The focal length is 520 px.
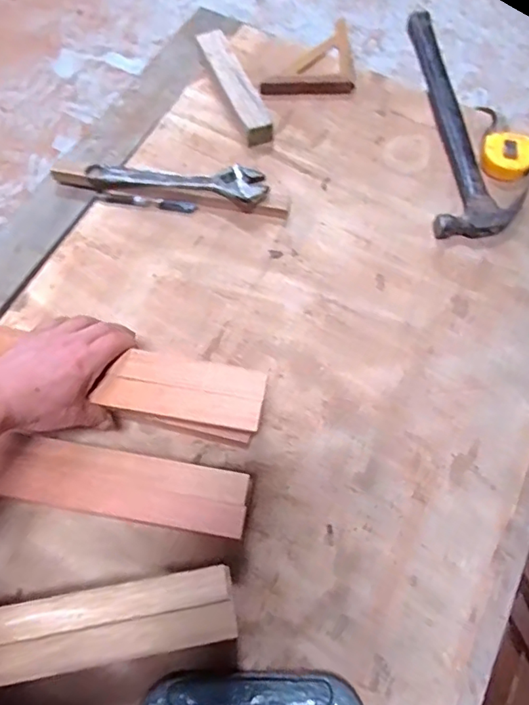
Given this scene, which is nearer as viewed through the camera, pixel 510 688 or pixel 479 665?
pixel 479 665

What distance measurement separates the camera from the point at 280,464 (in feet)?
1.90

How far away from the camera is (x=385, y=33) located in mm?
1887

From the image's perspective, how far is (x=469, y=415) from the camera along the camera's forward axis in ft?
1.96

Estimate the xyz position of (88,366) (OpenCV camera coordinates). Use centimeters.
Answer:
(-16.2, 1.3, 48.4)

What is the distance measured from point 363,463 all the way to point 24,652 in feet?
1.19

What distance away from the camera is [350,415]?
0.60m

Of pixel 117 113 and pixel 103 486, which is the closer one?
pixel 103 486

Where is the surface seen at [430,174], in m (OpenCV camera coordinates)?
(0.229, -0.245, 0.720)

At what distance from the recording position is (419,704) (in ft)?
1.57

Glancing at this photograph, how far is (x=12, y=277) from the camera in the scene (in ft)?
2.20

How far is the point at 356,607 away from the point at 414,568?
0.231 ft

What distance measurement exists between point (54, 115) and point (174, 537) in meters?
1.62

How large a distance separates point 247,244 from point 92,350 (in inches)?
10.91

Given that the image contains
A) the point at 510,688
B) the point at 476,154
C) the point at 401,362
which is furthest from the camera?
the point at 510,688

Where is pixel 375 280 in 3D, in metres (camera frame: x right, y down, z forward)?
(0.142, -0.092, 0.670)

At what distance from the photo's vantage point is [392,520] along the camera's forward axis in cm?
54.4

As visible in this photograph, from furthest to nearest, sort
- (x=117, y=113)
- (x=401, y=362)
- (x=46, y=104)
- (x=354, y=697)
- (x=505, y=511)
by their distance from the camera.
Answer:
(x=46, y=104) > (x=117, y=113) > (x=401, y=362) > (x=505, y=511) > (x=354, y=697)

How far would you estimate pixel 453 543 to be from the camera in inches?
21.29

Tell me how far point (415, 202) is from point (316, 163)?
5.85 inches

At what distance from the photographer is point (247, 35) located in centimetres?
82.7

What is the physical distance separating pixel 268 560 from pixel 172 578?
103 millimetres

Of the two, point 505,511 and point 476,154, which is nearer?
point 505,511
